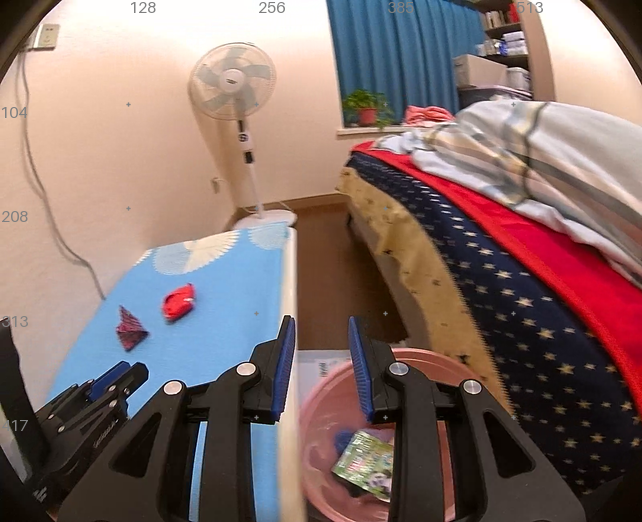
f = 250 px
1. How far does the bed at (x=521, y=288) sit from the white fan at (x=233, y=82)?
Approximately 1277 mm.
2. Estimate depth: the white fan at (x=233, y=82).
Approximately 877 mm.
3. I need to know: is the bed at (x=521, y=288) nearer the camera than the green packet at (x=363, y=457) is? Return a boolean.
True
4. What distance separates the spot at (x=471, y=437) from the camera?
Approximately 46 mm.
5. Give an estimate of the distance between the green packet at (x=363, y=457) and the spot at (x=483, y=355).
Approximately 268 mm.
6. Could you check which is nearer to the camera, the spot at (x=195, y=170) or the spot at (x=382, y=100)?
The spot at (x=195, y=170).
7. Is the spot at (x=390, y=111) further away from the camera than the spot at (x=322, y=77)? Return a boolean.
True
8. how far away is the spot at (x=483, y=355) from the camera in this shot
Approximately 239 mm.
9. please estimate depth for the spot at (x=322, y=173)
Approximately 1535 mm.
